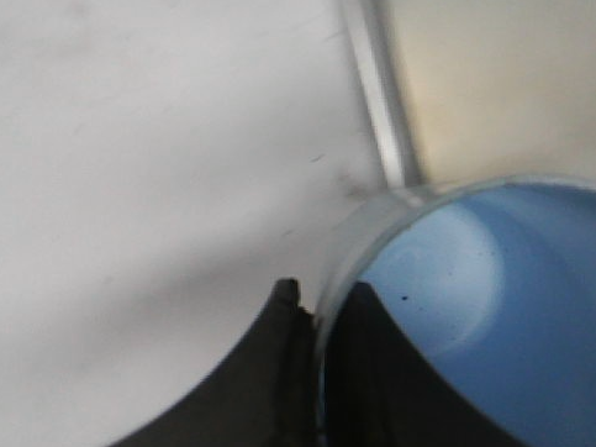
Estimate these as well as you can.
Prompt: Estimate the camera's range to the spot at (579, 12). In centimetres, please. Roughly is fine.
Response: 19 centimetres

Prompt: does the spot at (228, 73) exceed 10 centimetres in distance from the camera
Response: Yes

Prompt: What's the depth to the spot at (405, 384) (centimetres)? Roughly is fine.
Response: 8 centimetres

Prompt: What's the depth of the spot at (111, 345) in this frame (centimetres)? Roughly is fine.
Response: 23 centimetres

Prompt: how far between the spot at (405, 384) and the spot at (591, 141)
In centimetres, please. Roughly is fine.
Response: 14 centimetres

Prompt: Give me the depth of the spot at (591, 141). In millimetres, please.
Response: 193 millimetres

